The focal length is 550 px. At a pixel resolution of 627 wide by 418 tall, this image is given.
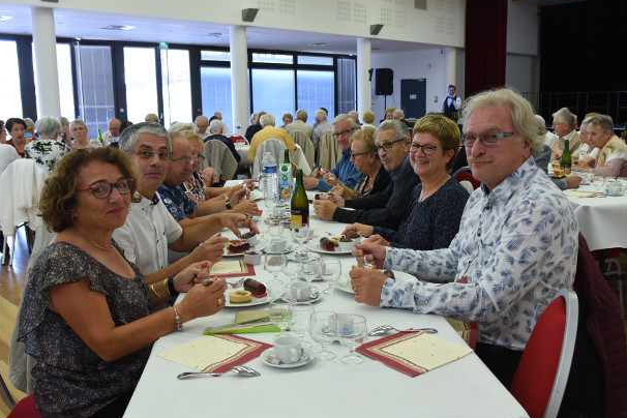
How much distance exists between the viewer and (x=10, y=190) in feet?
16.8

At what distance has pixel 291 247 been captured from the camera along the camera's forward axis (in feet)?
8.17

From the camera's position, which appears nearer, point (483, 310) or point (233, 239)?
point (483, 310)

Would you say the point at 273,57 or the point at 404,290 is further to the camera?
the point at 273,57

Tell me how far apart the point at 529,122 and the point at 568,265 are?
51 cm

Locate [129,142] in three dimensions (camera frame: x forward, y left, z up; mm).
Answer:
(2615, 878, 319)

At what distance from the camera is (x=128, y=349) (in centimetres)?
157

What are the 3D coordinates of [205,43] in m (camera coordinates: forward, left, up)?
(13.34, 2.65, 4.04)

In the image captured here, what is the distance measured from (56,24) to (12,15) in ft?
3.49

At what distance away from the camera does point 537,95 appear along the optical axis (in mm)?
17940

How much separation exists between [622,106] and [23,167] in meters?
16.4

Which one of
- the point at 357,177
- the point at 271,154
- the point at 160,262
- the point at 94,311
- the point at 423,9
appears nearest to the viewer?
the point at 94,311

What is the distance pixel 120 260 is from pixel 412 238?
138cm

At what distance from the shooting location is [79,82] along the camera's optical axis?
11.9 meters

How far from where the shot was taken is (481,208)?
2.01m

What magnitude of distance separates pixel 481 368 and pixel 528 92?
18.4 meters

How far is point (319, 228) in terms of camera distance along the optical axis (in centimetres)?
306

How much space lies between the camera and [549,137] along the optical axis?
7327mm

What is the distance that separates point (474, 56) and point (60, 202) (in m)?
15.0

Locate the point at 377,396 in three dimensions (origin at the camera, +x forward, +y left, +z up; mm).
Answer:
(1210, -141, -415)

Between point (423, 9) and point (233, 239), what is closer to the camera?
point (233, 239)

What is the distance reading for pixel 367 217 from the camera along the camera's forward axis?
3.20 m

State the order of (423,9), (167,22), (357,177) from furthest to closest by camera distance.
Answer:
(423,9) > (167,22) > (357,177)
